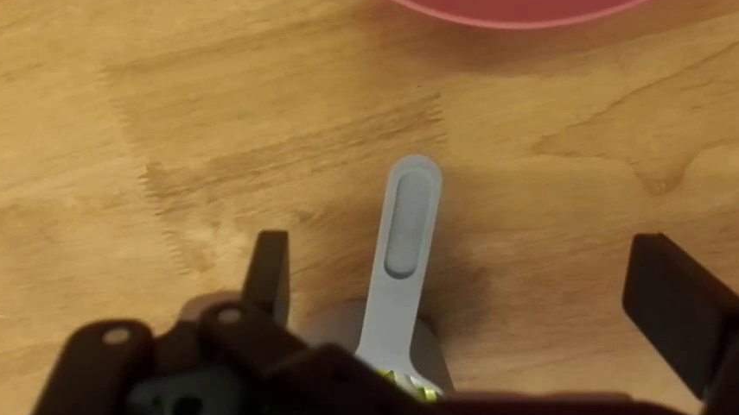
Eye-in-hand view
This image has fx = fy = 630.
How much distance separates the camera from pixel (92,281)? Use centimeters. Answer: 29.5 centimeters
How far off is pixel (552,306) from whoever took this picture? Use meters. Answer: 0.303 meters
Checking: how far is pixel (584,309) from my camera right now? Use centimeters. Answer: 30.4 centimeters
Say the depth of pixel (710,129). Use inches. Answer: 10.5 inches
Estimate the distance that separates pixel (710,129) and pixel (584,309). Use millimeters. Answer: 96 millimeters
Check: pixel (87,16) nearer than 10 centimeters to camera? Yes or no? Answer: No
